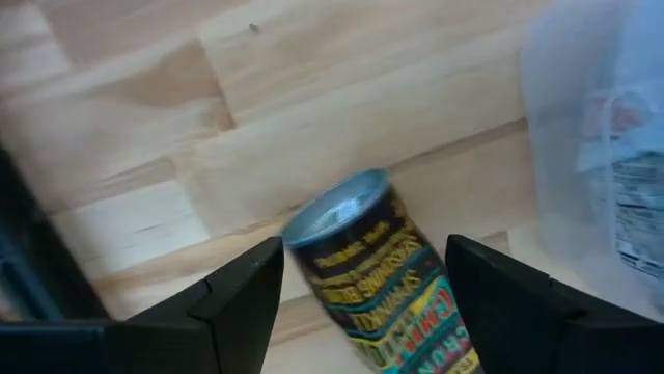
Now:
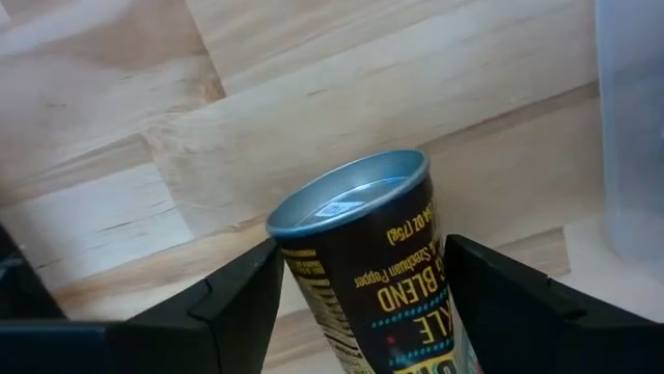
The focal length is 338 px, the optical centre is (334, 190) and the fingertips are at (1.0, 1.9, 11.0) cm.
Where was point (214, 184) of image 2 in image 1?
[227, 195]
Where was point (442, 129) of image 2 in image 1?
[407, 153]
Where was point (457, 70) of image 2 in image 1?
[419, 107]
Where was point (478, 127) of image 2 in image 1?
[437, 151]
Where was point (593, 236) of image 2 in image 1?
[531, 239]
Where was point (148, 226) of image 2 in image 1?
[173, 229]
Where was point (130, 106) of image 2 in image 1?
[160, 134]
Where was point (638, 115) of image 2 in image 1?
[559, 144]
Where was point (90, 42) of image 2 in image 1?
[132, 85]
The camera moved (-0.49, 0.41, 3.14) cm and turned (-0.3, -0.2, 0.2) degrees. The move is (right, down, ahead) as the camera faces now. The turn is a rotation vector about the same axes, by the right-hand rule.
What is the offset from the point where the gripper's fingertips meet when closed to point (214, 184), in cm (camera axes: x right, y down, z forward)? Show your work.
Match in image 1: (227, 195)
Lens distortion: small
Without the rotation = (227, 195) rotated by (0.3, 0.2, -0.2) degrees = (228, 194)
Disparity in x = 228 − 214 = 14 px
Pixels from centre = 228 − 334 = -106 px
Depth = (focal length × move right − pixels from centre × move ahead) ÷ disparity = (338 × (-0.49) − (-106) × 3.14) ÷ 14 = (-165.62 − (-332.84)) ÷ 14 = 167.22 ÷ 14 = 11.9 cm
Right of the camera = (x − centre x) × depth ÷ focal length = (214 − 334) × 11.9 ÷ 338 = -4.2 cm
Down from the camera = (y − centre y) × depth ÷ focal length = (184 − 190) × 11.9 ÷ 338 = -0.2 cm
From the fingertips = (right, down, depth) − fingertips = (-4.2, -0.2, 11.9) − (1.0, 1.9, 11.0) = (-5.2, -2.1, 0.9) cm
Between the fingers? no
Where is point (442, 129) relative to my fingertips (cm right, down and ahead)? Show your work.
Match in image 1: (407, 153)
Lens distortion: small
Without the rotation = (407, 153) rotated by (0.3, 0.2, -0.2) degrees = (408, 151)
Disparity in x = 408 − 442 = -34 px
Pixels from centre = 408 − 334 = 74 px
Depth = (focal length × move right − pixels from centre × move ahead) ÷ disparity = (338 × (-0.49) − 74 × 3.14) ÷ (-34) = (-165.62 − 232.36) ÷ (-34) = -397.98 ÷ (-34) = 11.7 cm
Right of the camera = (x − centre x) × depth ÷ focal length = (442 − 334) × 11.7 ÷ 338 = 3.7 cm
Down from the camera = (y − centre y) × depth ÷ focal length = (129 − 190) × 11.7 ÷ 338 = -2.1 cm
From the fingertips = (right, down, depth) − fingertips = (3.7, -2.1, 11.7) − (1.0, 1.9, 11.0) = (2.7, -4.0, 0.7) cm
Between the fingers? no
